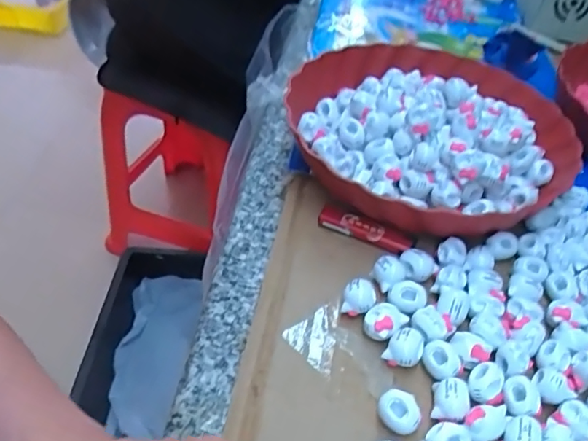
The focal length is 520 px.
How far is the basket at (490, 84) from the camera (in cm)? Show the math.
Edge pixels: (284, 99), (574, 182)
Actual span ≈ 25.8 cm
Apparent span = √((574 - 284)² + (182 - 99)²) = 302 px
Distance = focal length × actual span / apparent span = 520 × 25.8 / 302 = 44.4 cm
